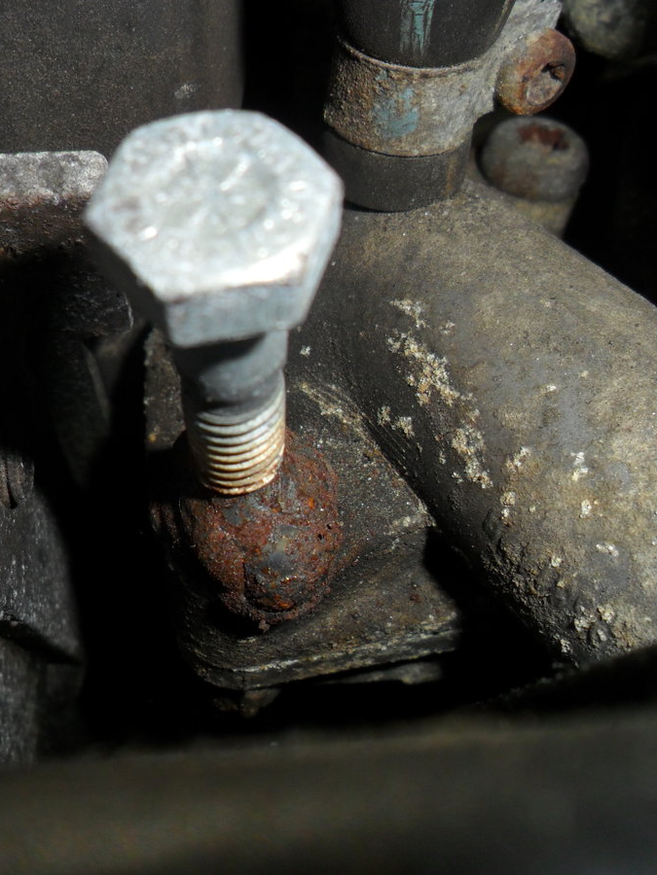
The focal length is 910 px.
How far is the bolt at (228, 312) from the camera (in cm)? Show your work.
Opposite edges: (128, 135), (279, 469)
True size: about 2.7 cm
Apparent size = sqrt((279 - 128)^2 + (469 - 135)^2) = 367 px
Depth = focal length * true size / apparent size = 910 * 2.7 / 367 = 6.7 cm
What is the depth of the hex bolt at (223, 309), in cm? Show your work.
Opposite edges: (127, 135), (277, 471)
True size: about 2.7 cm
Apparent size = sqrt((277 - 127)^2 + (471 - 135)^2) = 368 px
Depth = focal length * true size / apparent size = 910 * 2.7 / 368 = 6.7 cm
